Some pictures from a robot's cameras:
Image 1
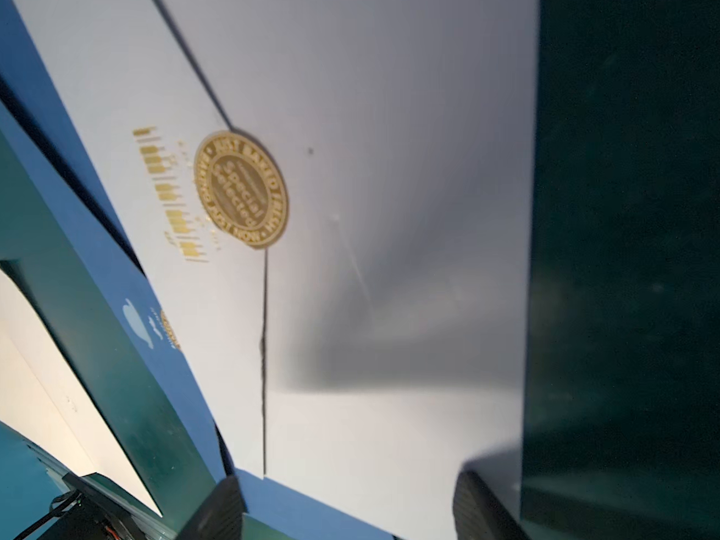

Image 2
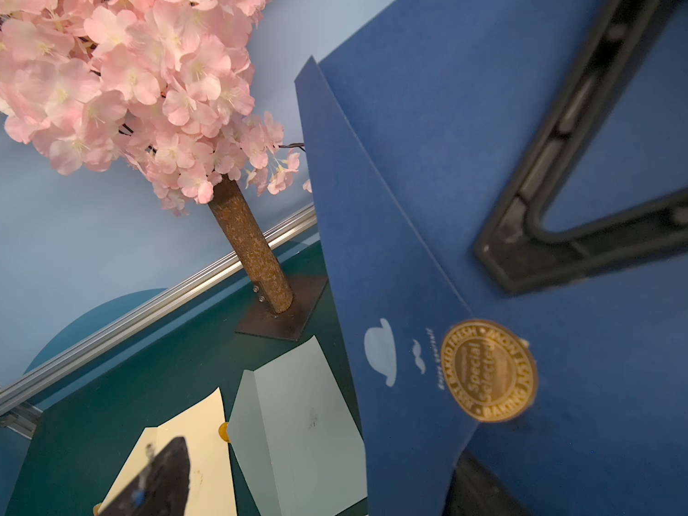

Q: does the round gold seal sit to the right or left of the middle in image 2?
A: right
